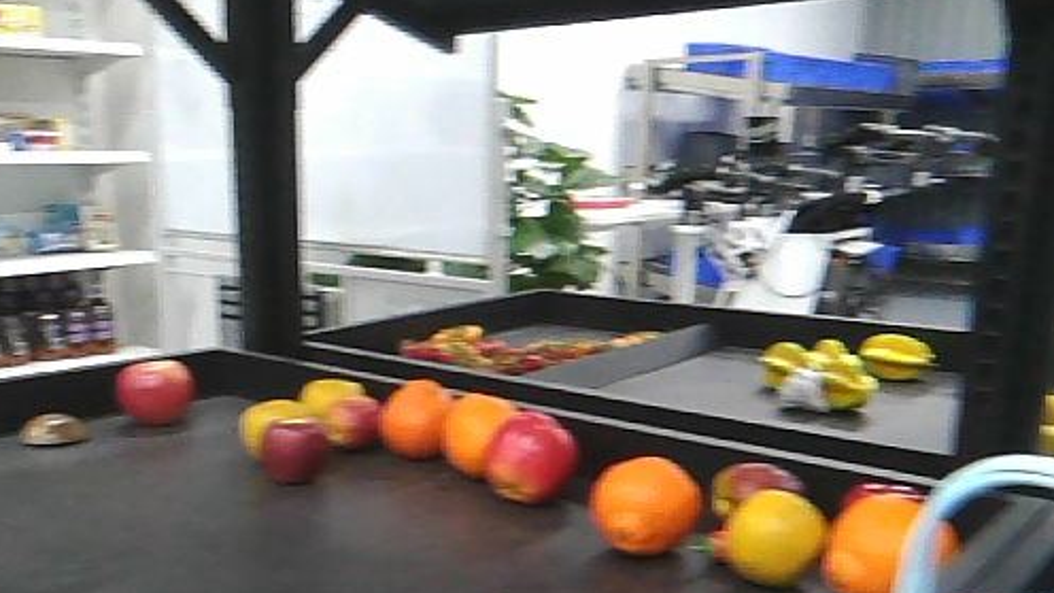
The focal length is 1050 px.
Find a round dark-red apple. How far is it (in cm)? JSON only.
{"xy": [158, 390], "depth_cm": 139.2}
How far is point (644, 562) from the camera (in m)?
0.95
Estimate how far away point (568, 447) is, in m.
1.09
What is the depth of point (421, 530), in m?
1.03
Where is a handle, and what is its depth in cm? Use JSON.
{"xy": [997, 472], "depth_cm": 38.3}
